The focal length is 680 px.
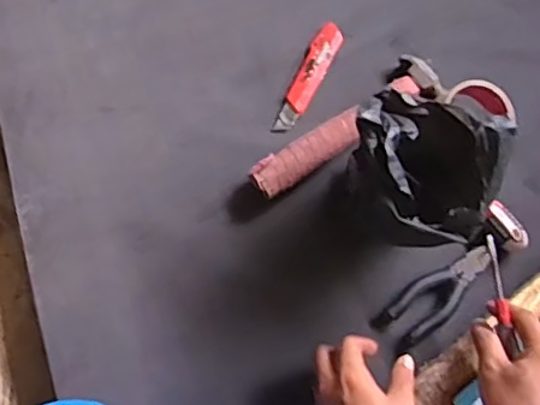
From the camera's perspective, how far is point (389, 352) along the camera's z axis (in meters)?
0.714

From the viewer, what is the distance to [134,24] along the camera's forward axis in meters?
0.830

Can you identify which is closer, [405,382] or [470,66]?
[405,382]

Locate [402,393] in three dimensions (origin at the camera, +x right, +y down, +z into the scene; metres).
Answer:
(0.118, 0.169, 0.633)

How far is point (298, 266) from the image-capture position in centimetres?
75.8

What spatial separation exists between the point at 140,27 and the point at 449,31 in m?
0.387

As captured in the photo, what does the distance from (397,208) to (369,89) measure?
0.823 ft

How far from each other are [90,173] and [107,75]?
12.8 centimetres

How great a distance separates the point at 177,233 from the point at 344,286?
7.59 inches

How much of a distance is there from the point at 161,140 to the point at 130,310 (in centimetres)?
19.9

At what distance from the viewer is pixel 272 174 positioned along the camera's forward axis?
75.1 centimetres

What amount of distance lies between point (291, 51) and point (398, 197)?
12.14 inches

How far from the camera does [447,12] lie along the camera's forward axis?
2.774 ft

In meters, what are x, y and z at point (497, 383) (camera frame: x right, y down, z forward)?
(0.195, 0.154, 0.609)

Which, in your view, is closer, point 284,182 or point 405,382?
point 405,382

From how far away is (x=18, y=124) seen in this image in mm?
784

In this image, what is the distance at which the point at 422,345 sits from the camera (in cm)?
71.3

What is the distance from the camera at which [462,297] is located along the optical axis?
28.73 inches

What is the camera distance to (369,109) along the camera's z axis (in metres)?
0.609

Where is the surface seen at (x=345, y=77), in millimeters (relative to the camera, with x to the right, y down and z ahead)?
(92, -156, 823)
